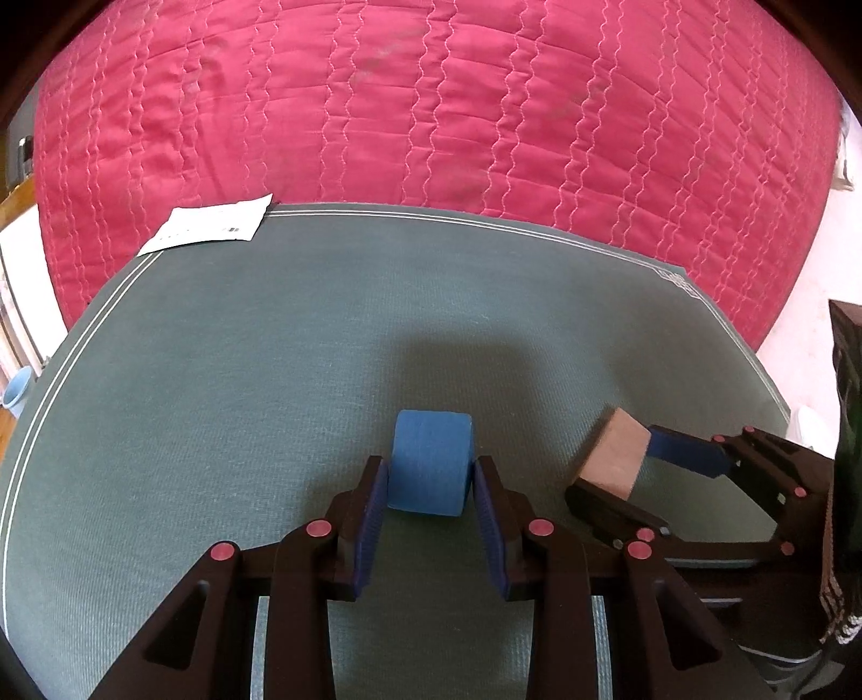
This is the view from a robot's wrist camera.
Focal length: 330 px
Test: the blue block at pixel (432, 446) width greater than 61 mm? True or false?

false

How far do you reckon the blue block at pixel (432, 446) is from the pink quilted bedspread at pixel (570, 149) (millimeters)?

About 408 mm, straight-line.

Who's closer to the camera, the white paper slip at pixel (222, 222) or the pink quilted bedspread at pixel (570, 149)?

It's the white paper slip.

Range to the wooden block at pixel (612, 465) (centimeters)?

Somewhere near 13.8 cm.

